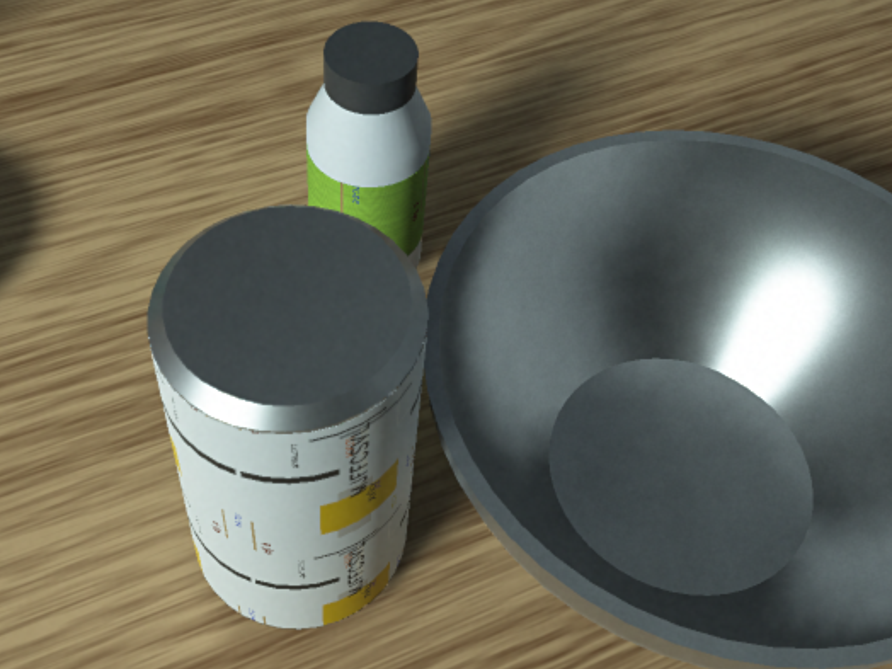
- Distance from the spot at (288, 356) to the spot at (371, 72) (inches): 4.9
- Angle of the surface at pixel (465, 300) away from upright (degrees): 22
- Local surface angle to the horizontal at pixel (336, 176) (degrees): 89
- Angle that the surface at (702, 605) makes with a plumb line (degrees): 45
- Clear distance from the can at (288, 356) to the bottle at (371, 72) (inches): 2.4
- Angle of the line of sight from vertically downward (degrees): 35
